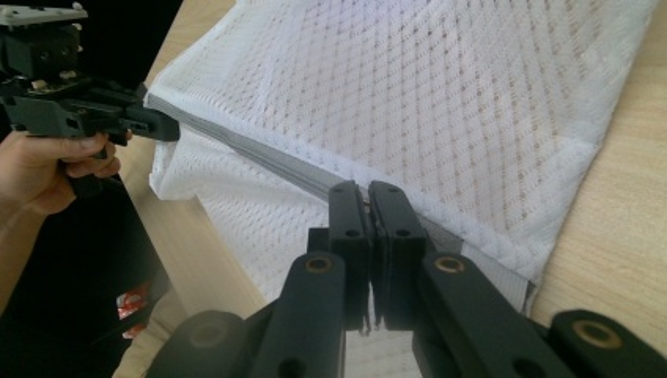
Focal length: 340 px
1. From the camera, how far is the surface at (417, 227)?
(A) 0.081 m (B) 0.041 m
(A)
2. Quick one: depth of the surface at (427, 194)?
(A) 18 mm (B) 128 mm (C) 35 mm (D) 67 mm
(B)
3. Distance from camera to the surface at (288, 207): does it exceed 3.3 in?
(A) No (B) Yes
(B)
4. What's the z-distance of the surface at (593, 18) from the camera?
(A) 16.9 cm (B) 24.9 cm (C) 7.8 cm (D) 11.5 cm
(D)
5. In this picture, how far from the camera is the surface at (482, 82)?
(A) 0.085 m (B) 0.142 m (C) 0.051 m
(B)
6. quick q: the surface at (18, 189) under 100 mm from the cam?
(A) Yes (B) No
(B)
